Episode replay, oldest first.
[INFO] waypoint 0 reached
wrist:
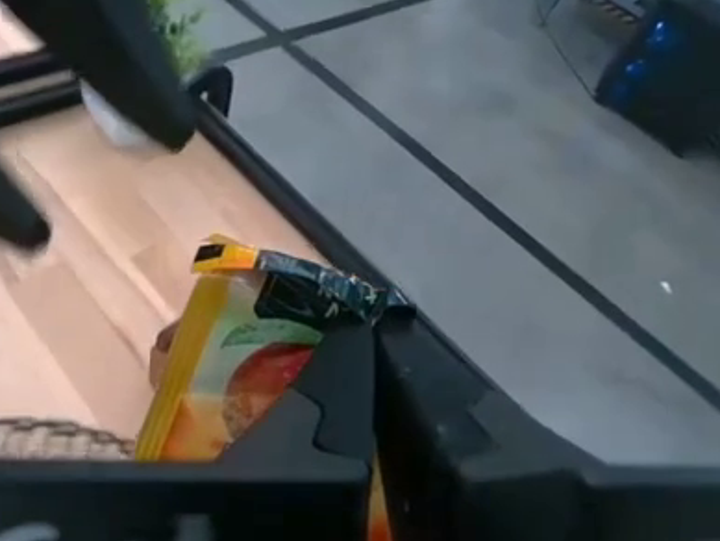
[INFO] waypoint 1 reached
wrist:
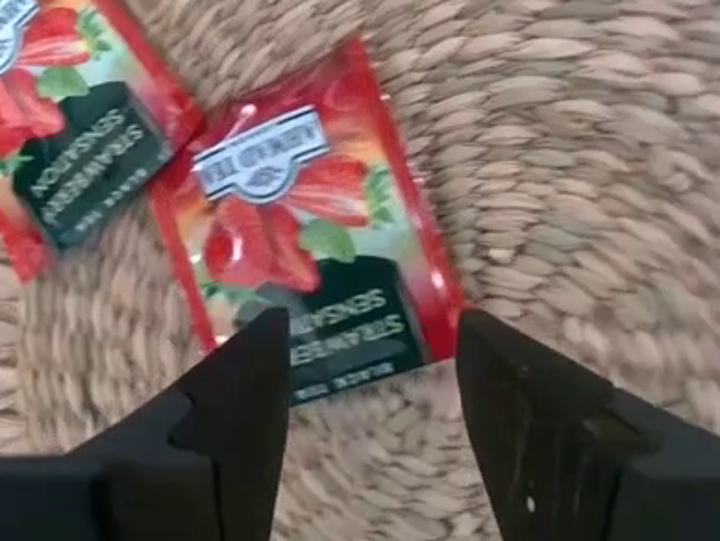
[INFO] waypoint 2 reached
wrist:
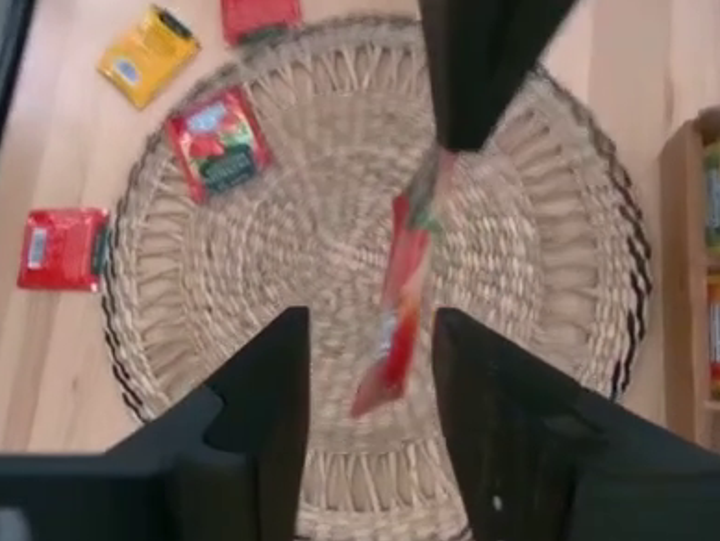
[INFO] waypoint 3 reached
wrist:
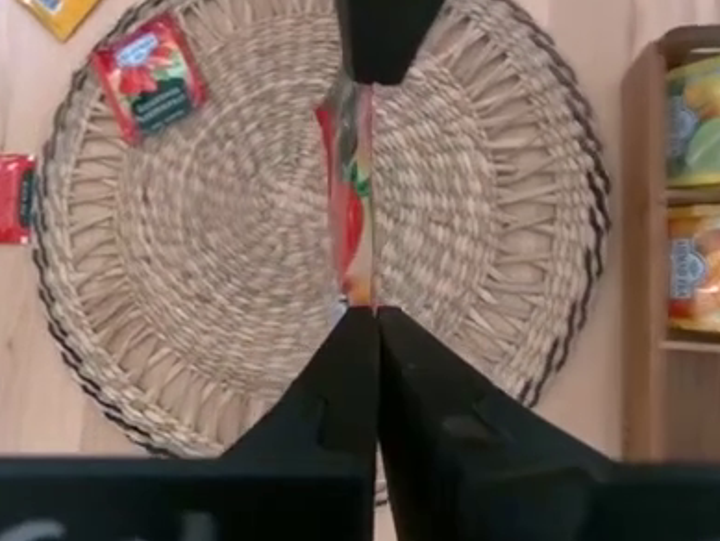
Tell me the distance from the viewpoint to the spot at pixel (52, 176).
0.40 m

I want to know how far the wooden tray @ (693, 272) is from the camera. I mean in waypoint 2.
0.34 m

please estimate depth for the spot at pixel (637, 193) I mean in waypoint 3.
0.34 m

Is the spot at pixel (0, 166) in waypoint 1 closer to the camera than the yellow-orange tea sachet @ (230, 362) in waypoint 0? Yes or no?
no

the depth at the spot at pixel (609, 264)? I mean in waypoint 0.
1.91 m

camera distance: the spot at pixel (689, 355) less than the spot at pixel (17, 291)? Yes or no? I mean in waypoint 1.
yes

